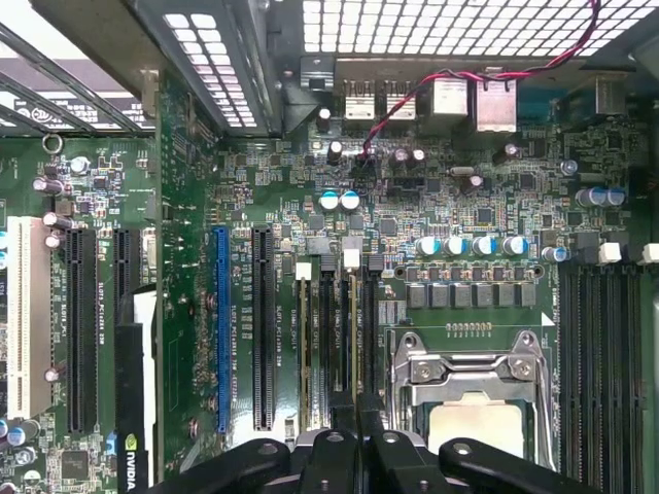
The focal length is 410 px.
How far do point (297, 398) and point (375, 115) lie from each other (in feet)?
0.433

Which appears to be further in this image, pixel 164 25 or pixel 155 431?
pixel 155 431

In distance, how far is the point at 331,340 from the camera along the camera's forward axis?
187 mm

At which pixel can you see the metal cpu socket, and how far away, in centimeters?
(475, 365), 18.7 centimeters

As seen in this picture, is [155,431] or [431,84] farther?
[431,84]

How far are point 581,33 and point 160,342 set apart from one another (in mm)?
172

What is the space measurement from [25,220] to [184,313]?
0.093 m

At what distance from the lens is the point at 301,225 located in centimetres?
18.9

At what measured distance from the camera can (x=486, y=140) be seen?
6.97 inches

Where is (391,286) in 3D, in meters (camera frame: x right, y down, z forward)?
(0.030, 0.016, 0.190)

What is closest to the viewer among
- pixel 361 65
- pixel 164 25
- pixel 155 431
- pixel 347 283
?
pixel 164 25

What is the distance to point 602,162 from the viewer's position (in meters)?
0.195

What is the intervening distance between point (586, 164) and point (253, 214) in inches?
6.34

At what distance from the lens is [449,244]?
0.184m

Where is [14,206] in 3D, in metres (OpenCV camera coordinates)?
(-0.143, -0.021, 0.184)

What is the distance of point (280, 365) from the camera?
0.616ft

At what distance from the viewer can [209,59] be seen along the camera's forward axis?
115 mm

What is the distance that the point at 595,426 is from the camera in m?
0.191
